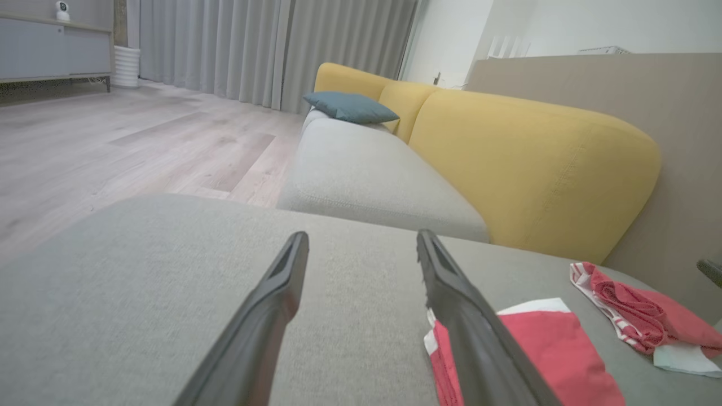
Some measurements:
how far away is pixel column 353, row 95 from the camera in this shot
(A) 1.2 m (B) 1.9 m
Answer:
B
how far away is pixel column 160, row 184 from the camera in this shot
(A) 3.3 m (B) 0.7 m (C) 1.1 m (D) 1.9 m
Answer:
C
How far into the scene is pixel column 407, row 138, counting from the camera?
(A) 0.8 m (B) 1.7 m (C) 1.2 m (D) 2.5 m
Answer:
B
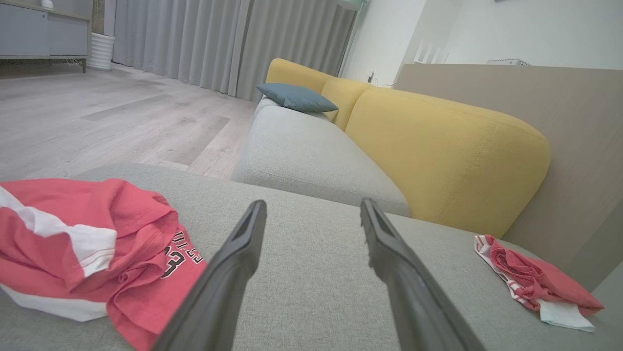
how far away is pixel column 328, row 178 from the camera in this shot
(A) 0.5 m (B) 1.0 m (C) 0.7 m
Answer:
C
how far away is pixel column 336, row 58 from the camera in this shot
(A) 13.6 m (B) 3.6 m (C) 1.8 m (D) 7.0 m
Answer:
B
How far into the scene is pixel column 264, row 60, counting from the camera?
(A) 6.0 m (B) 3.5 m (C) 10.5 m
Answer:
B
